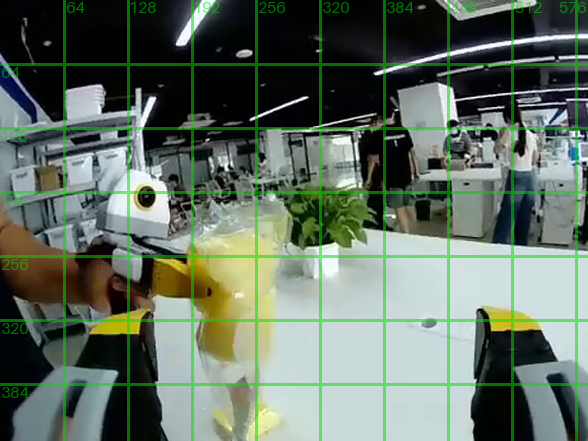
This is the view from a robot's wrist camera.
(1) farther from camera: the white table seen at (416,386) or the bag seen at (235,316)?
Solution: the white table
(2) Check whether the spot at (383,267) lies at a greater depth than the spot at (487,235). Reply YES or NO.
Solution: NO
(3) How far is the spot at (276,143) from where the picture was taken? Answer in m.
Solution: 5.65 meters
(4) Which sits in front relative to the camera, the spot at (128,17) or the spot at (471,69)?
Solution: the spot at (128,17)
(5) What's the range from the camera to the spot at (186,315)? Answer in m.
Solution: 0.76 meters
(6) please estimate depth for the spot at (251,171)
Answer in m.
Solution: 6.07 meters
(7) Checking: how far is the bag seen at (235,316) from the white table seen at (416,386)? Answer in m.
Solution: 0.43 meters
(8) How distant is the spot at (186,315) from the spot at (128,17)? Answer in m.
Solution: 2.85 meters
